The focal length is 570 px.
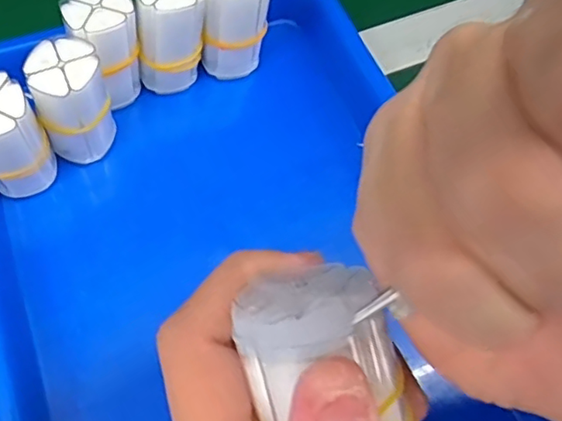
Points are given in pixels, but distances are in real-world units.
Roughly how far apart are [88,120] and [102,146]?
0.034 metres

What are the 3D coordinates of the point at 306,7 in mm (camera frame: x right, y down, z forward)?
(15, -131, 369)

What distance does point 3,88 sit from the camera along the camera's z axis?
0.814 ft

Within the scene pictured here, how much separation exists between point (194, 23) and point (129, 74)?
4.9cm

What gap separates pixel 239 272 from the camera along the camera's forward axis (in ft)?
0.500

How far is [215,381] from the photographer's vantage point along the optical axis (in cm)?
13.7

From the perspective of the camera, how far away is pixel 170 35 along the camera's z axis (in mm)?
301

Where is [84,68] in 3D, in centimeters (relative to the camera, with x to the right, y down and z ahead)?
(-9.5, -6.9, 26.1)

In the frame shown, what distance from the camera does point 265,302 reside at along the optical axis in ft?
0.473

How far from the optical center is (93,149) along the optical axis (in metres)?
0.308

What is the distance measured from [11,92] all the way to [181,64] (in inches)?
4.18

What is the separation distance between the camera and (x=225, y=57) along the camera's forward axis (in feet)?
1.119

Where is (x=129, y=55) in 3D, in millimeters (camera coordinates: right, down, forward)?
(-84, -86, 304)

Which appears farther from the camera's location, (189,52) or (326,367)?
(189,52)

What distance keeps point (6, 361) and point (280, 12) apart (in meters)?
0.269

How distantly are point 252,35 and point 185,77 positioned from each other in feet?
0.153

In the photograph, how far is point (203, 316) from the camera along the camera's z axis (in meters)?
0.145

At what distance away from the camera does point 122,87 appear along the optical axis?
319 mm

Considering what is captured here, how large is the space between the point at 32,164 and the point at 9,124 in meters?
0.037
